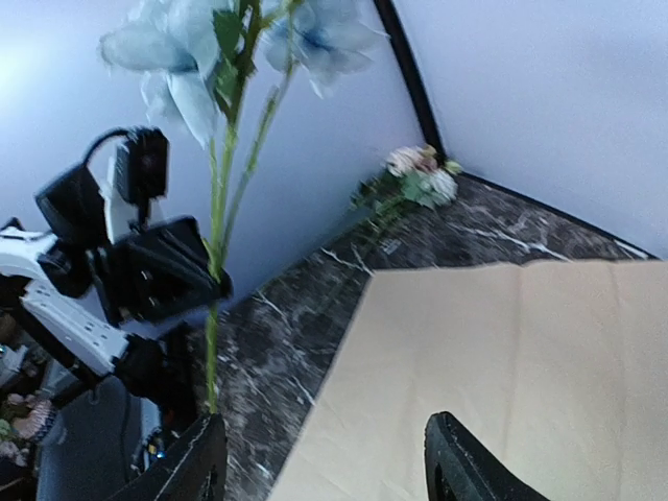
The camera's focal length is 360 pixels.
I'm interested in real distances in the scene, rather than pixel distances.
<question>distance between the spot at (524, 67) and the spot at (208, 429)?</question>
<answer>615mm.</answer>
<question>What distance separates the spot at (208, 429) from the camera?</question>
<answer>85mm.</answer>
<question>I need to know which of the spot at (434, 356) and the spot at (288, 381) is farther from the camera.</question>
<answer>The spot at (288, 381).</answer>
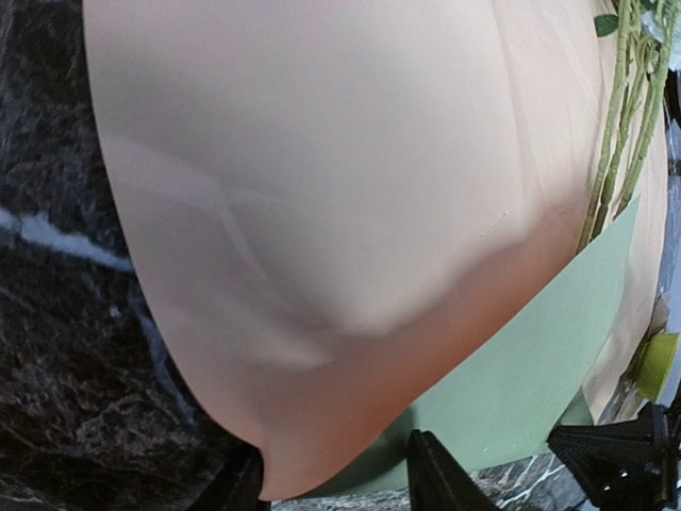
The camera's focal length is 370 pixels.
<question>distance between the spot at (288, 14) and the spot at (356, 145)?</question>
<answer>38mm.</answer>
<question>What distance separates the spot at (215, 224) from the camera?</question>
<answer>78mm.</answer>
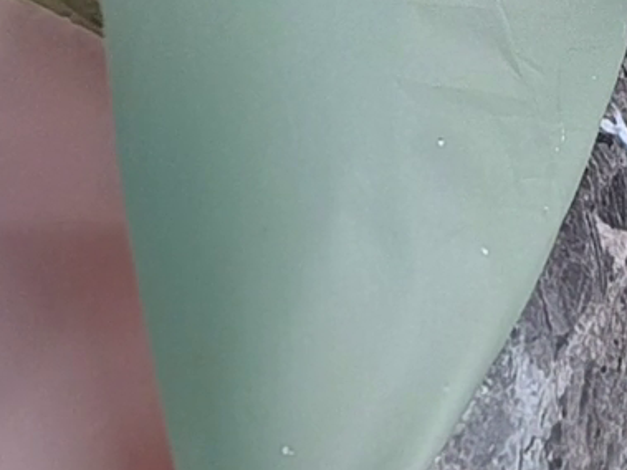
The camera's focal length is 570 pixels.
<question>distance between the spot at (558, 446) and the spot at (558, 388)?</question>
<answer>14mm.</answer>
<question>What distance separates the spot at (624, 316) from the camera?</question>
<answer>136mm.</answer>
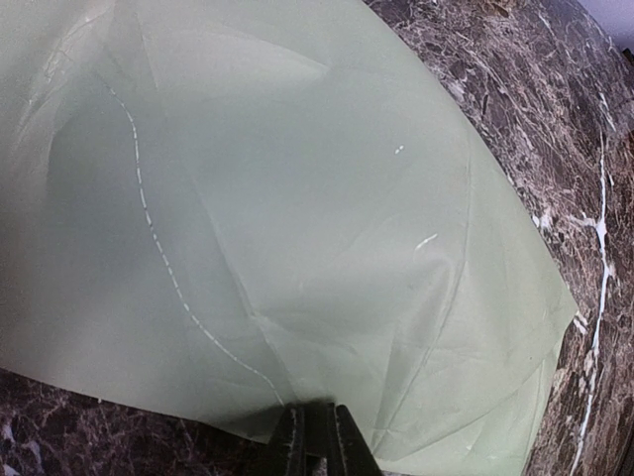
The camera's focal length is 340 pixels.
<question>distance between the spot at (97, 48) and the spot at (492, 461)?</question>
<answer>221mm.</answer>
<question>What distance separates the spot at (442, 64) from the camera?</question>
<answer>151mm.</answer>
